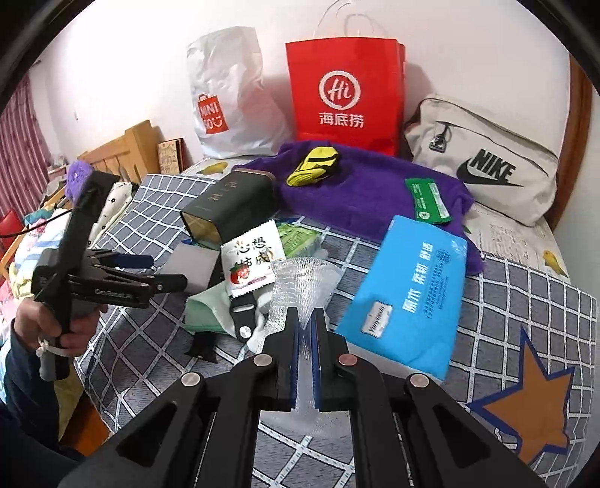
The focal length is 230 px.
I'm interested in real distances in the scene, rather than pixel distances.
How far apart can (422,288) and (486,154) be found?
0.33 meters

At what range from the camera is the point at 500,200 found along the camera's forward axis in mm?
304

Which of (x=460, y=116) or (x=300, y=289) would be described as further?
(x=460, y=116)

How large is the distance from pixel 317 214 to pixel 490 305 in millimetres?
251

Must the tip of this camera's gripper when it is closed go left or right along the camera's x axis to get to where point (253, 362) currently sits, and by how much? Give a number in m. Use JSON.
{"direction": "left", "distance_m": 0.019}

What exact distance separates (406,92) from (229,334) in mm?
579

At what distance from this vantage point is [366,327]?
14.9 cm

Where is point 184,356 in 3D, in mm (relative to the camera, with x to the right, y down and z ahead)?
(-121, 101, 193)

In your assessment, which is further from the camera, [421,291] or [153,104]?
[153,104]

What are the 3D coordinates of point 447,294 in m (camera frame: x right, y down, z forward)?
(0.112, 0.031, 0.156)

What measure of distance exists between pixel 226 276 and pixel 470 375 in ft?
0.84

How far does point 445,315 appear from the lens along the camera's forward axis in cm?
14.4

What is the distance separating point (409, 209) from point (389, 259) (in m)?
0.18

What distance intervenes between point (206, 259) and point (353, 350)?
178 mm

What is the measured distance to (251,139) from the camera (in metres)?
0.46

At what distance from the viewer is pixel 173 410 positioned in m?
0.05

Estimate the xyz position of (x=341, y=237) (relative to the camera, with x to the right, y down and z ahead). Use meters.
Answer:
(0.046, -0.023, 0.294)

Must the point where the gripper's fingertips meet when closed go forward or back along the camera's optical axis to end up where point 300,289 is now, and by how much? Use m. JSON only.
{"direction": "forward", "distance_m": 0.022}

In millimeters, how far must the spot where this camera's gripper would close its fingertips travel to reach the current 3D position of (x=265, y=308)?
85

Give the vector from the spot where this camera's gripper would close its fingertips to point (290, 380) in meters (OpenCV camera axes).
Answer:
(-0.006, 0.005, -0.059)

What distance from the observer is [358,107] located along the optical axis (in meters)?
0.38

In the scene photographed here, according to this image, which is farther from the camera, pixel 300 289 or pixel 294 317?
pixel 300 289

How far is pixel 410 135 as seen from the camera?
1.270 ft

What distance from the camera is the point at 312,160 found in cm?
41.1

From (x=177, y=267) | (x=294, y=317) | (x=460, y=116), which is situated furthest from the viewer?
(x=460, y=116)

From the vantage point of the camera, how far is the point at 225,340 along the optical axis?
20.2cm

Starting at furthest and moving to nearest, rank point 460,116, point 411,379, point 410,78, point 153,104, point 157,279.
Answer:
point 153,104 → point 410,78 → point 460,116 → point 157,279 → point 411,379
